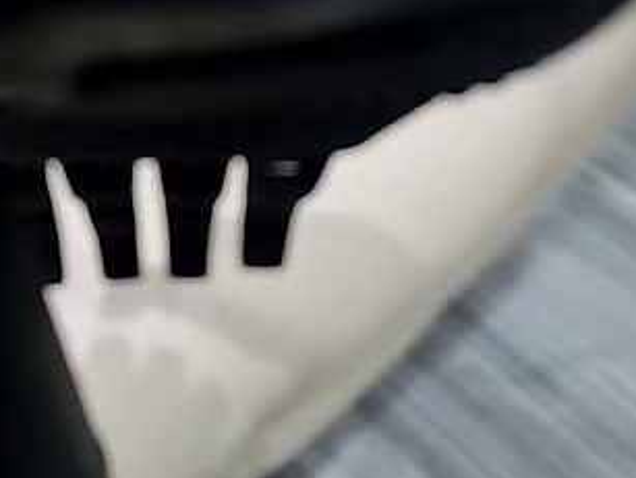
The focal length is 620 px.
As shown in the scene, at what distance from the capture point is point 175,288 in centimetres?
21.4

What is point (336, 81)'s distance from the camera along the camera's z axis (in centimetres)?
6.5

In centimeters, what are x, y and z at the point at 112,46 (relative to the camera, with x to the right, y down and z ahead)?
(-1.7, -1.7, 5.2)

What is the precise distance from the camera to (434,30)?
0.062m

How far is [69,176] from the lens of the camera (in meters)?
0.122

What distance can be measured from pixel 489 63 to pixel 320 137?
19mm

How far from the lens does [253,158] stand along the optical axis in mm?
79

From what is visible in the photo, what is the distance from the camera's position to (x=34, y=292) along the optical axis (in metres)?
0.060

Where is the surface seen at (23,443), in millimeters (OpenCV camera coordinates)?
(-30, 21, 58)

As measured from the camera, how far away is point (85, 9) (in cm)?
4.8

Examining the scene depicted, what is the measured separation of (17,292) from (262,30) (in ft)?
0.110

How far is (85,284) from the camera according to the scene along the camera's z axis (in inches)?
7.98

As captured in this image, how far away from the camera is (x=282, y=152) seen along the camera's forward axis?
0.257 feet

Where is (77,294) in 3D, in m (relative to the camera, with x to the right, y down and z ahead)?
(-0.081, 0.019, 0.201)
